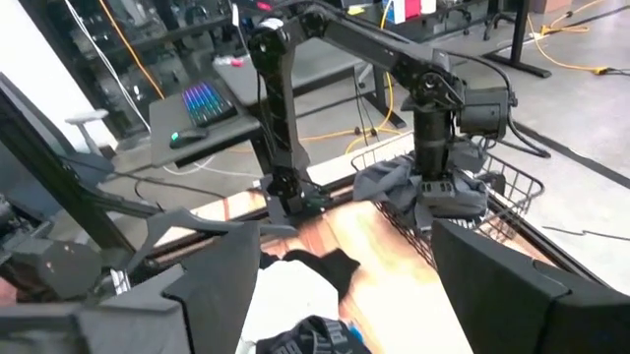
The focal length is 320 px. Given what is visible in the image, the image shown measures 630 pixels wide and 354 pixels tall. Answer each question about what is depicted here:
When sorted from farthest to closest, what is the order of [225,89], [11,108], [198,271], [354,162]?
[225,89]
[354,162]
[11,108]
[198,271]

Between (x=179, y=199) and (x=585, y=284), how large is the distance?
2715mm

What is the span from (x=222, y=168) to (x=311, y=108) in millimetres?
1117

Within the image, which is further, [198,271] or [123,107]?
[123,107]

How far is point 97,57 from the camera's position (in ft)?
10.708

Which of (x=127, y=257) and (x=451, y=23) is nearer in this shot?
(x=127, y=257)

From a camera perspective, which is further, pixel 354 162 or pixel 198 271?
pixel 354 162

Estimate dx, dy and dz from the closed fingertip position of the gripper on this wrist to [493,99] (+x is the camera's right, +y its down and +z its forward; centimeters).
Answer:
(23.2, -12.8, 33.6)

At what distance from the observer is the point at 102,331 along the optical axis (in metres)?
0.039

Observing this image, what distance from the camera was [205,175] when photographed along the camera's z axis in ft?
8.833

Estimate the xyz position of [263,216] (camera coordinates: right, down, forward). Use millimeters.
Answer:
(-140, 95, 773)

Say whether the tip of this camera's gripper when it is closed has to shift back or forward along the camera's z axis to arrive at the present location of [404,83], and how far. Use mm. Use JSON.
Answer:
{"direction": "forward", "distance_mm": 348}

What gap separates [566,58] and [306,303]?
11.705 feet

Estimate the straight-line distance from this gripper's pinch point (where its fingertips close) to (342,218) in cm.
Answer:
61.6

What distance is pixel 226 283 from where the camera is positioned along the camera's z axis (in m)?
0.076

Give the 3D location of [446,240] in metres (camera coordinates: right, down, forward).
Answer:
(0.037, 0.019, 0.095)

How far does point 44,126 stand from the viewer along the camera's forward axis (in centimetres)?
207.9

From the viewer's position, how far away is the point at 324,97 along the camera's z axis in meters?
3.431

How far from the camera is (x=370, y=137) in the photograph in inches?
102.17

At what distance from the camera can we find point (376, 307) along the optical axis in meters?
0.537

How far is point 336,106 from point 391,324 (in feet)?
9.355

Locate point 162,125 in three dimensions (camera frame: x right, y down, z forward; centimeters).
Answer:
(-62.3, -20.6, 124.8)

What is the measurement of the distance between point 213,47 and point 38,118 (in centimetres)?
201.1

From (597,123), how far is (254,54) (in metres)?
2.572

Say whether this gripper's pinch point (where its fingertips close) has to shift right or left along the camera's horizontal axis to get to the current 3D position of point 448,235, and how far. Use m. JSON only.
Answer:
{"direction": "right", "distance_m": 0.027}

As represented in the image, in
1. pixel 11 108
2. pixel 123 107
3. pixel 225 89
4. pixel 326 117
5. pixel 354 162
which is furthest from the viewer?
pixel 123 107

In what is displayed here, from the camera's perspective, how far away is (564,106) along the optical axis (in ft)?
7.761
